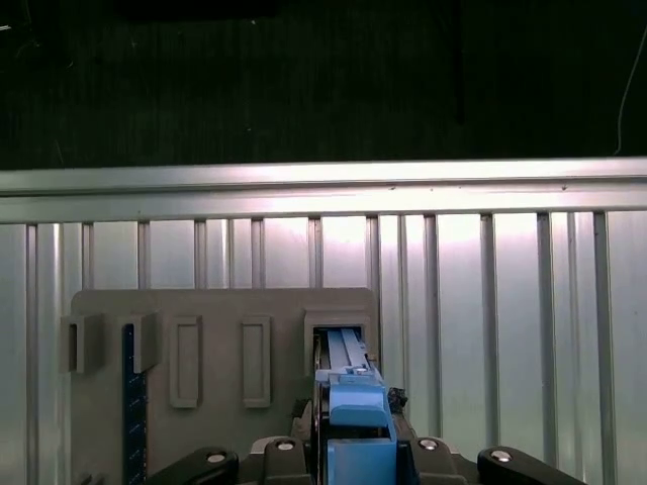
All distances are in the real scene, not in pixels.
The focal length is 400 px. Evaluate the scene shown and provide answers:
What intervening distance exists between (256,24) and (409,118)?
19.12 inches

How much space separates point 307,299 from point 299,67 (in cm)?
95.8

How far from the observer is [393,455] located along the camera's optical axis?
11.6 cm

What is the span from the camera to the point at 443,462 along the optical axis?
101 millimetres

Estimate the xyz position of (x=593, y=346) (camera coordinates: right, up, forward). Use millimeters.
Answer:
(188, -68, 273)

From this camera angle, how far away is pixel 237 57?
106.7 centimetres

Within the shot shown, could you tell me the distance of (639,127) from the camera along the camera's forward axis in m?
1.088

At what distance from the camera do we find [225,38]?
1.069 m

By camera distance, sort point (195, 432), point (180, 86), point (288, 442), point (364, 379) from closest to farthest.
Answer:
1. point (288, 442)
2. point (364, 379)
3. point (195, 432)
4. point (180, 86)

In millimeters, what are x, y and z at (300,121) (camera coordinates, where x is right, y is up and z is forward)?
(-57, 336, 1062)

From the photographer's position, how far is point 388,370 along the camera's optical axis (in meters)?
0.272

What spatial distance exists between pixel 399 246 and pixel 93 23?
47.33 inches

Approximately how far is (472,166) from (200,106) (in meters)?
0.949

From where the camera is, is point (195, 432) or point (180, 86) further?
point (180, 86)

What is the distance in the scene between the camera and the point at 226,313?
26.4cm

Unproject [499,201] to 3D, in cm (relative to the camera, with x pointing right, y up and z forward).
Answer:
(12.3, 3.2, 27.6)

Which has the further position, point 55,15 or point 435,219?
point 55,15

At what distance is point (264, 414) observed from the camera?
0.860 ft

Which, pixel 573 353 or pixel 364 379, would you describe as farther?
pixel 573 353

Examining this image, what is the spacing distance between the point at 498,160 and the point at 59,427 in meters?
0.355

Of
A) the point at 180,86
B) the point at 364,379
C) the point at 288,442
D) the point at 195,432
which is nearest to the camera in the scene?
the point at 288,442

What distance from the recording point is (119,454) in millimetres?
263
